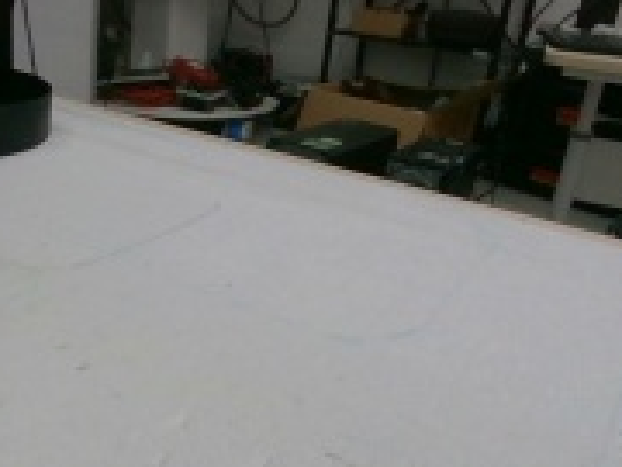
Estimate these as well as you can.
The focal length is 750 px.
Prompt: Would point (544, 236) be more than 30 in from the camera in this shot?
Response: Nope.

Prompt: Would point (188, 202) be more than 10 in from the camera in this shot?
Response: Yep.

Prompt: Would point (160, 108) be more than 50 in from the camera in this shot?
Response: Yep.

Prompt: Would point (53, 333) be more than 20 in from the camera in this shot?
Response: Nope.

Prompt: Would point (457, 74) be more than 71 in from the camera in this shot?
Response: Yep.

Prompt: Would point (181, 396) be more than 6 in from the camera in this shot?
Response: Yep.

